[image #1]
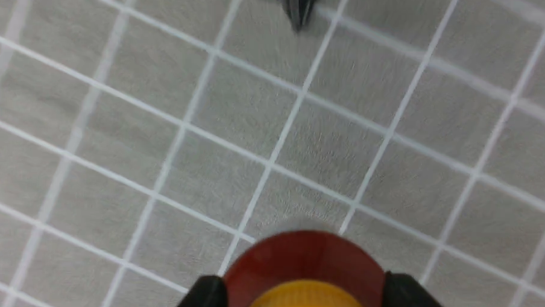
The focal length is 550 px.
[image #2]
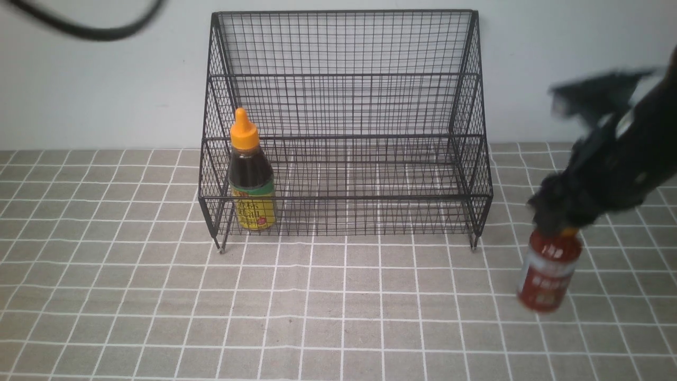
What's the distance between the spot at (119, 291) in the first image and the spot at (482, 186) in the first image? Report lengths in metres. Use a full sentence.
Measured in 3D, the distance from the spot at (119, 291) in the first image to the spot at (482, 186) in the first image is 0.194 m.
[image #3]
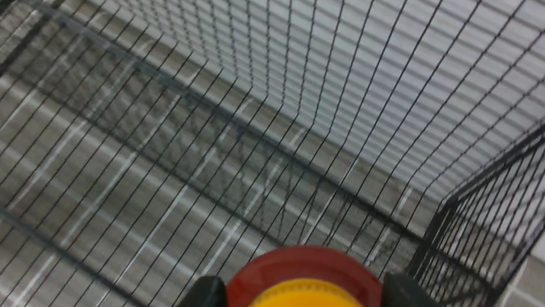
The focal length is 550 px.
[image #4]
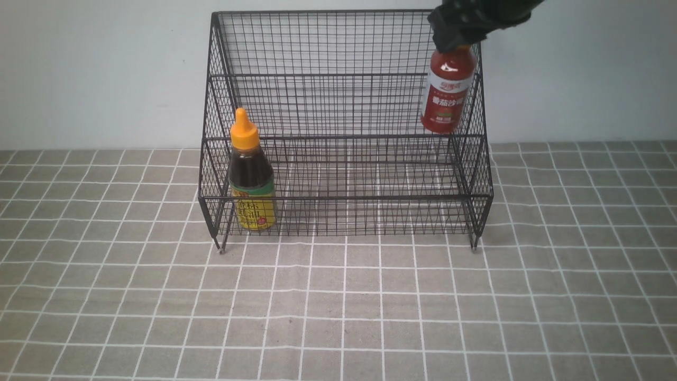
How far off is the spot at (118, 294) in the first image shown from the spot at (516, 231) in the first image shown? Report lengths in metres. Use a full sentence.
The distance separating the spot at (516, 231) in the first image shown and the spot at (118, 294) in the first image shown is roughly 0.207 m.
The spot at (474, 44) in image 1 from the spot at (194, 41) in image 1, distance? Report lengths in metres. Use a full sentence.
The straight-line distance between the spot at (474, 44) in image 1 and the spot at (194, 41) in image 1 is 0.136 m.
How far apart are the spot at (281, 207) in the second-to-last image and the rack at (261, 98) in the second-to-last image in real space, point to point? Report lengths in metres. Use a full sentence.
As the crow flies, the spot at (281, 207) in the second-to-last image to the rack at (261, 98) in the second-to-last image is 0.087 m.
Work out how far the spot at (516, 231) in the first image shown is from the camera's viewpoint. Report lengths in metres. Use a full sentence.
Looking through the camera, the spot at (516, 231) in the first image shown is about 0.270 m away.
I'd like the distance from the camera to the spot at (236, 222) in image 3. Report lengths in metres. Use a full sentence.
The distance between the camera and the spot at (236, 222) in image 3 comes out to 0.395 m.
